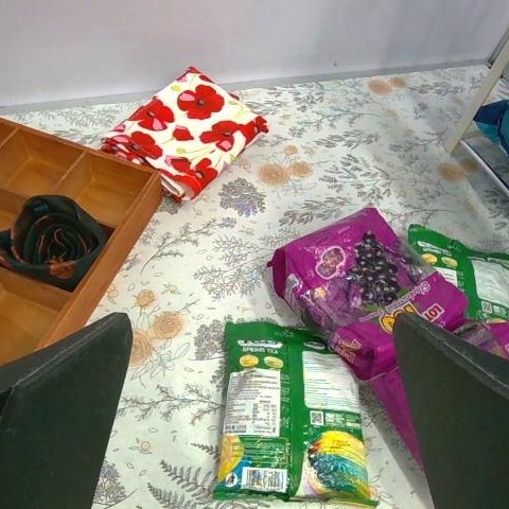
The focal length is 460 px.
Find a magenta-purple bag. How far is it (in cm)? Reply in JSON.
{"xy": [352, 278], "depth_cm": 45.2}
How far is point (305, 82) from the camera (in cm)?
72.9
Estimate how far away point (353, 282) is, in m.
0.450
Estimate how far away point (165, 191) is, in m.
0.528
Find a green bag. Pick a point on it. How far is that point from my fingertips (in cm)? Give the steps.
Where the fingertips would meet: pixel (264, 317), depth ≈ 14.9 cm
Green bag: pixel (293, 456), depth ≈ 37.3 cm
Forward = object depth - fingertip depth = 37.3 - 14.9 = 22.4 cm
Right of the fingertips ≈ 2.0 cm
Down from the fingertips ≈ 14.3 cm
Distance = √(forward² + right² + down²) = √(22.4² + 2.0² + 14.3²) = 26.7 cm
